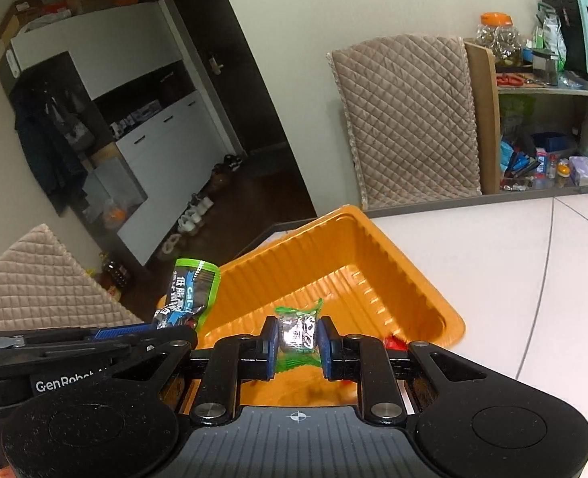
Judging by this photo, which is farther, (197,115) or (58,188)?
(197,115)

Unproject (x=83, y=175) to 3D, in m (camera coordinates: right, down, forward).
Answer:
(-1.360, -0.424, 1.570)

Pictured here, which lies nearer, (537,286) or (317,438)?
(317,438)

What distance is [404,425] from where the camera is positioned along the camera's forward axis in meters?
0.052

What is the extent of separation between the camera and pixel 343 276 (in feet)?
1.192

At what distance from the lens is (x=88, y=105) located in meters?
1.561

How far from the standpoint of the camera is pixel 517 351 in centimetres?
21.1

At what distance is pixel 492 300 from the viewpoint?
0.263m

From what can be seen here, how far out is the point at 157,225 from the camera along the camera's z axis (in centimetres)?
209.0

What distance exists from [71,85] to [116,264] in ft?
4.437

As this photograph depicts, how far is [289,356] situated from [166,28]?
10.298ft

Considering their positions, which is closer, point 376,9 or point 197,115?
point 376,9

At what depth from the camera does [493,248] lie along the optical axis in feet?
1.021

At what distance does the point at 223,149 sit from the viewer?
295.0cm

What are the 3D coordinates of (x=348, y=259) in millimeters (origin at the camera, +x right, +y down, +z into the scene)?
(67, 26, 369)

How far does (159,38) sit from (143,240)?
1.855m

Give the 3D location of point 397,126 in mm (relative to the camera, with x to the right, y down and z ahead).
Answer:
(329, -362, 874)

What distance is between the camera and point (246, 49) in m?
2.361

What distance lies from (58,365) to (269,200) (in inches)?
83.80

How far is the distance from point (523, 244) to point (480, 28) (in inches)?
34.12

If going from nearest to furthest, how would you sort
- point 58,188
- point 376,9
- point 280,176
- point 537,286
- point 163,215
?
point 537,286 < point 376,9 < point 58,188 < point 163,215 < point 280,176

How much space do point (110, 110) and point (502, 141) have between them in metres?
2.365

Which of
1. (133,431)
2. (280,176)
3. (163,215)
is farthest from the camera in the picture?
(280,176)
